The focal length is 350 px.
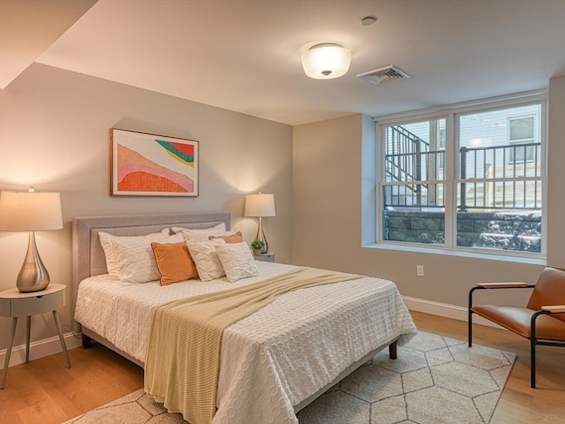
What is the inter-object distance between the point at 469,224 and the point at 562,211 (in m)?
1.04

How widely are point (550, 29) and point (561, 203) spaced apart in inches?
64.1

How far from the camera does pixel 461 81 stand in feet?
10.8

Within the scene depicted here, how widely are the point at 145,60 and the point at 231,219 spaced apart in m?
2.17

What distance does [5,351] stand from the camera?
9.26ft

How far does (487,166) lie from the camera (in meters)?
3.98

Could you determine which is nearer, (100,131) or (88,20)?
(88,20)

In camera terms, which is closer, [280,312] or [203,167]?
[280,312]

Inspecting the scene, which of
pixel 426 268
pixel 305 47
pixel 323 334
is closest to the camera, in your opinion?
pixel 323 334

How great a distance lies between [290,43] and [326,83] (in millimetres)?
975

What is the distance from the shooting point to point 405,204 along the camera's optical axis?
15.2 feet

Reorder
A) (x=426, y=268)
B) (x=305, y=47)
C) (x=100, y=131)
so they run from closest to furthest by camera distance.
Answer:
(x=305, y=47) → (x=100, y=131) → (x=426, y=268)

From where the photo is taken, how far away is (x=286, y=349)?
1.82 m

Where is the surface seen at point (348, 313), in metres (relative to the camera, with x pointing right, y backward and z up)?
(0.43, -2.31, -0.67)

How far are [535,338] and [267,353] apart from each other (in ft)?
6.63

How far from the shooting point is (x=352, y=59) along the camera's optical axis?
9.09ft

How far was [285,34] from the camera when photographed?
2.35 metres

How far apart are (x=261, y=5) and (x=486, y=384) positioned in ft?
9.54

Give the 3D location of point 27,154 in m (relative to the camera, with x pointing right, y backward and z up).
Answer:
(-2.05, -2.89, 0.46)

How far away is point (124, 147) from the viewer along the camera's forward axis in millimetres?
3402

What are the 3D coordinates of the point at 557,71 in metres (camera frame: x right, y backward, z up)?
(2.41, -3.01, 1.22)

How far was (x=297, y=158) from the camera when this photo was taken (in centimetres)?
523
